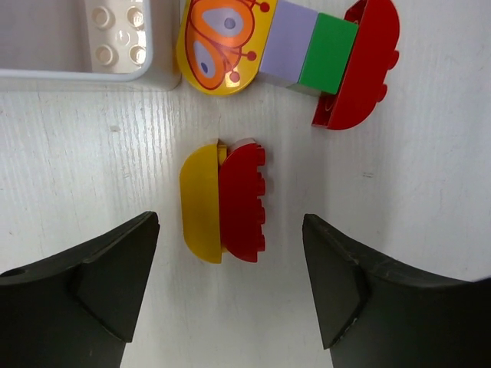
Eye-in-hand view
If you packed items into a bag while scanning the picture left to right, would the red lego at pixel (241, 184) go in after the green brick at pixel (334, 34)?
no

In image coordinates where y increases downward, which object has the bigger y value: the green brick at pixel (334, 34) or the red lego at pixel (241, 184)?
the red lego

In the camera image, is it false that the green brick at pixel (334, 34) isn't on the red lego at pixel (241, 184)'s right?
yes

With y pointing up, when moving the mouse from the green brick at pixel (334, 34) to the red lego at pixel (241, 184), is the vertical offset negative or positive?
negative

